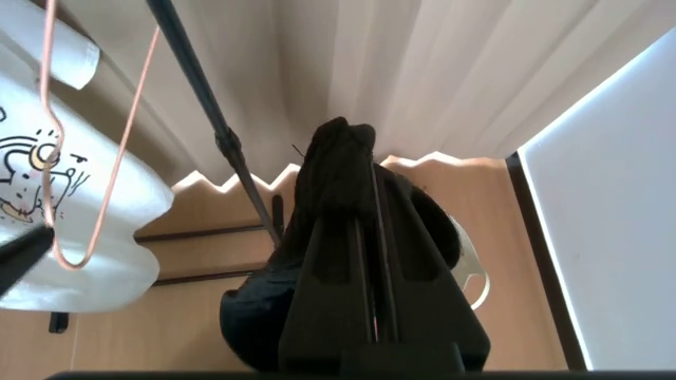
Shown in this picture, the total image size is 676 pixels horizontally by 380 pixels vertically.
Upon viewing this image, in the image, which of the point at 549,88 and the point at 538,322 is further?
the point at 538,322

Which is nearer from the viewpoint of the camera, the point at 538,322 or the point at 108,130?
the point at 108,130

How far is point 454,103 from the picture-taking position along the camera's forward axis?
39.92 inches

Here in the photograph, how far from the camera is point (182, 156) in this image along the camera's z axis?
1068 millimetres

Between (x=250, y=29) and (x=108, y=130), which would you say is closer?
(x=250, y=29)

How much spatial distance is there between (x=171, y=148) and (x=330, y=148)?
3.336ft

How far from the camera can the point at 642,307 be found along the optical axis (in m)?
0.925

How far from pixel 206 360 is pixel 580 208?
1.311 m

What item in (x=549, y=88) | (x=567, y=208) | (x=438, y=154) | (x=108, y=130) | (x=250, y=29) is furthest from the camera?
(x=438, y=154)

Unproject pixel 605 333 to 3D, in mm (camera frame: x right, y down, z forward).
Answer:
(824, 442, 1053)

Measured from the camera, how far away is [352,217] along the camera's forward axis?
9.4 cm

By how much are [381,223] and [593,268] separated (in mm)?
1294

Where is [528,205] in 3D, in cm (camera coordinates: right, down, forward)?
(75.7, 6.3, 136.5)

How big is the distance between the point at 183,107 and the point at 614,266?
4.184 ft

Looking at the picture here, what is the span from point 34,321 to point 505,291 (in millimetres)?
1632

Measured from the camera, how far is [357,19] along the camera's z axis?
67.8cm

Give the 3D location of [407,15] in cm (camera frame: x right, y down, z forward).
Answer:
(13.7, -34.3, 67.6)

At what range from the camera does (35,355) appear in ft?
3.560

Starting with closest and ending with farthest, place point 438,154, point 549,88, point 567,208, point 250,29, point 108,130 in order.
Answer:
point 250,29, point 108,130, point 549,88, point 567,208, point 438,154

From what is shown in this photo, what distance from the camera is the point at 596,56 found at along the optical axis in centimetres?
85.9

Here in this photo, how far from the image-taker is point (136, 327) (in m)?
1.136

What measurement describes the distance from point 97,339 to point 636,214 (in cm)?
165.2

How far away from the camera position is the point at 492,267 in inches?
51.75
